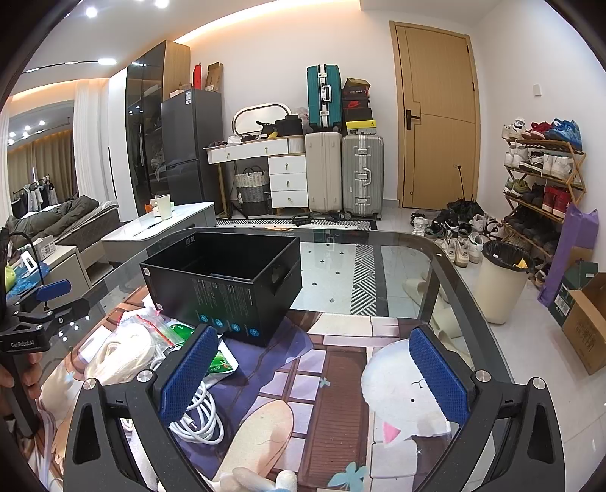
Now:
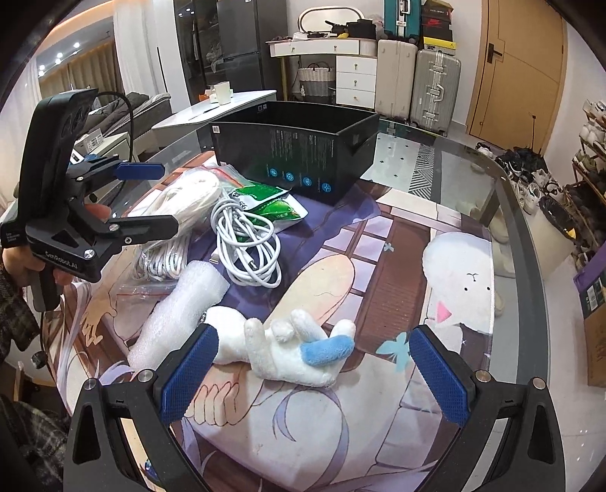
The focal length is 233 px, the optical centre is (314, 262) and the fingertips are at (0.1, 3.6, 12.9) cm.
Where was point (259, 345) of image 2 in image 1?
out of view
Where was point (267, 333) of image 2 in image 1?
[217, 488]
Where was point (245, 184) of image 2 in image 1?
[176, 339]
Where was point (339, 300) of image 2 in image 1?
[283, 445]
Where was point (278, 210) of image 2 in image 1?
[211, 363]
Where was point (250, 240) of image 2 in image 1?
[187, 405]
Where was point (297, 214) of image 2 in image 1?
[229, 366]
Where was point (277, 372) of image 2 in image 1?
out of view
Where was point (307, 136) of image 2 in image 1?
[225, 285]
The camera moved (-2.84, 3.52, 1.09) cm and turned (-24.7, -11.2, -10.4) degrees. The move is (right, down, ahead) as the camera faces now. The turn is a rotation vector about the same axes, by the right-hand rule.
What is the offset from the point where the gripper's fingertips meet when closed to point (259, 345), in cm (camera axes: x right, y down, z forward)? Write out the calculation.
Match in image 1: out of view, so can't triangulate
Depth ≈ 11.2 cm
Right of the camera ≈ -2.8 cm
Down from the camera ≈ 4.3 cm
Offset = (right, down, depth) - fingertips = (-2.8, 4.3, 11.2) - (0.1, 3.6, 12.9) = (-2.9, 0.7, -1.7) cm
Between the fingers? maybe
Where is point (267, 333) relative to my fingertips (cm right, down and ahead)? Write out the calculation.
Match in image 1: (217, 488)
Lens distortion: too large to triangulate
Depth ≈ 12.2 cm
Right of the camera ≈ -2.5 cm
Down from the camera ≈ 3.9 cm
Offset = (right, down, depth) - fingertips = (-2.5, 3.9, 12.2) - (0.1, 3.6, 12.9) = (-2.6, 0.3, -0.7) cm
Between the fingers? maybe
